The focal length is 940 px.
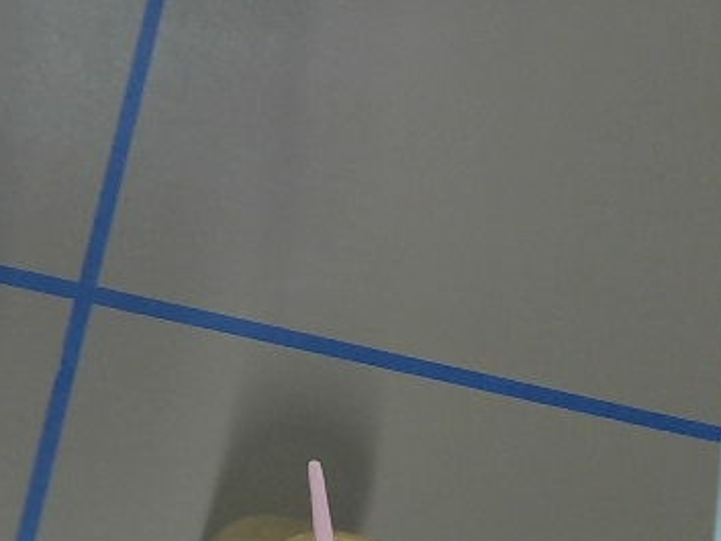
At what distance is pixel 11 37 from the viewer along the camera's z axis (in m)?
0.524

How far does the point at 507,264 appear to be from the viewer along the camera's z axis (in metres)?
0.590

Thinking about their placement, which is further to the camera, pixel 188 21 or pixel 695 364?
pixel 695 364

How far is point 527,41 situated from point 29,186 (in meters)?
0.328

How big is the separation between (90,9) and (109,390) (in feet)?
0.732

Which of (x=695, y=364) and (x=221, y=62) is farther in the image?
(x=695, y=364)

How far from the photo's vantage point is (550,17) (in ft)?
2.068

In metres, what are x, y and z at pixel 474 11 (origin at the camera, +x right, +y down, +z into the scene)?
(0.073, -0.167, 0.615)

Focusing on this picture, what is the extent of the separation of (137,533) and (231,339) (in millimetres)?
116

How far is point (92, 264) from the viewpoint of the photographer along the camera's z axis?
516 mm

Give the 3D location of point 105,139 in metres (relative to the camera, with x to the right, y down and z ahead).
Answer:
(-0.146, -0.075, 0.530)

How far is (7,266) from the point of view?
502 mm

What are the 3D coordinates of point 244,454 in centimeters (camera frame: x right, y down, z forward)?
(-6.5, 10.2, 52.2)

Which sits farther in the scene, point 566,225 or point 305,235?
point 566,225

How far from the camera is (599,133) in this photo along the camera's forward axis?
0.626 m

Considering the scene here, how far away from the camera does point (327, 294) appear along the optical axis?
21.75 inches

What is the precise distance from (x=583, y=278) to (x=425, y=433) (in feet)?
0.469

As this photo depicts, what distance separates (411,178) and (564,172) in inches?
4.06

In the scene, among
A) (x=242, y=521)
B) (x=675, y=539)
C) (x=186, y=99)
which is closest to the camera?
(x=242, y=521)

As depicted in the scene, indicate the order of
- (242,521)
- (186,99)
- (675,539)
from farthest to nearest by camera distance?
(675,539) > (186,99) > (242,521)

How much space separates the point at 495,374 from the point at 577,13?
0.816ft

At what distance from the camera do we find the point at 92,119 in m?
0.530

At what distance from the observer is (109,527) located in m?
0.494
